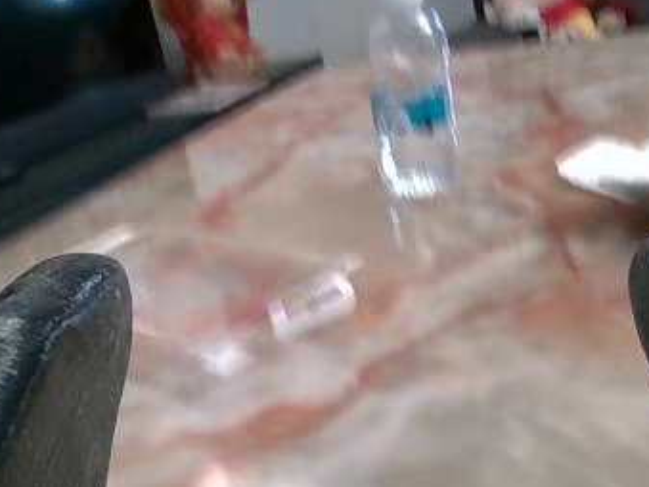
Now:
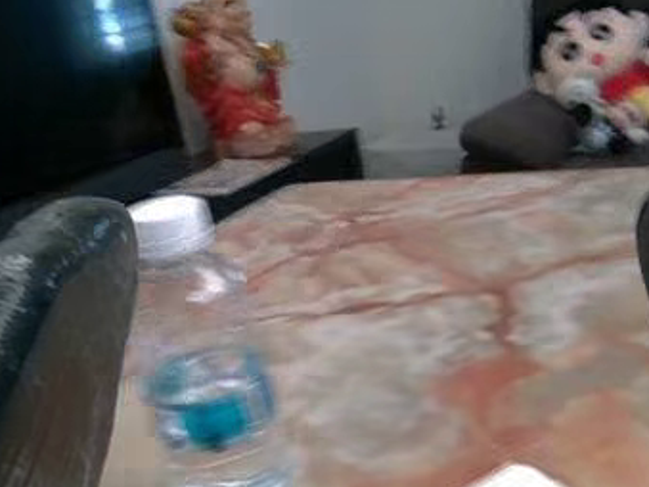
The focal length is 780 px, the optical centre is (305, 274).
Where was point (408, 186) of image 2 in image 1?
hidden
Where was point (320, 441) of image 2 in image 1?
[457, 166]
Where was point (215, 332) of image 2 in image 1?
[428, 61]
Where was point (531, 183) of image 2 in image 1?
[532, 51]
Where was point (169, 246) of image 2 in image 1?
[404, 4]
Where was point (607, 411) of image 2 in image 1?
[642, 135]
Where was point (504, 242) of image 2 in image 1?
[529, 79]
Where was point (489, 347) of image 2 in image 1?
[548, 122]
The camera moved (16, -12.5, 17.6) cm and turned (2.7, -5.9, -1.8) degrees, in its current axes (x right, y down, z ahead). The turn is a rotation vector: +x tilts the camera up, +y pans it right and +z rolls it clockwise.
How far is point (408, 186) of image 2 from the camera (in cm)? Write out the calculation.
Match in image 1: hidden, so can't triangulate
Depth by eye: about 79.0 cm
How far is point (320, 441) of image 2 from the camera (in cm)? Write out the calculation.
Match in image 1: (457, 166)
Lens distortion: small
Without the rotation = (457, 166) rotated by (-2.7, 5.9, 1.8) degrees = (544, 207)
Disparity in y = 207 - 441 = -234 px
Pixels from centre = 207 - 274 = -67 px
Depth = (focal length * move down - pixels from centre * move ahead) / disparity = (780 * (-12.5) - (-67) * 17.6) / (-234) = (-9750 - (-1179.2)) / (-234) = -8570.8 / (-234) = 36.6 cm
